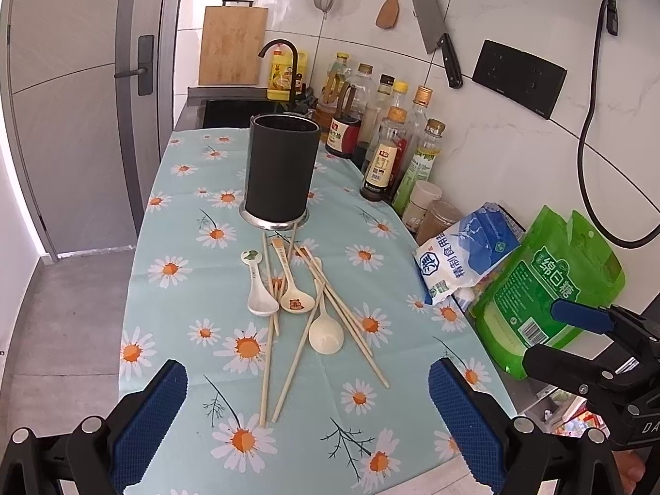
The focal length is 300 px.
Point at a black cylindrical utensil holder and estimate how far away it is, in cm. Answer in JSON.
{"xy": [283, 141], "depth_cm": 37.7}
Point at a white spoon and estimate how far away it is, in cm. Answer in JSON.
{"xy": [264, 310], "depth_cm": 35.6}
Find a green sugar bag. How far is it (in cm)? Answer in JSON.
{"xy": [560, 259], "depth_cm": 28.0}
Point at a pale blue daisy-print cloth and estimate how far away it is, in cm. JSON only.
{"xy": [345, 439], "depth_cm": 27.1}
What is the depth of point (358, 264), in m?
0.455
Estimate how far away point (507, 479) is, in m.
0.048
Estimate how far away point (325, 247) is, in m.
0.471
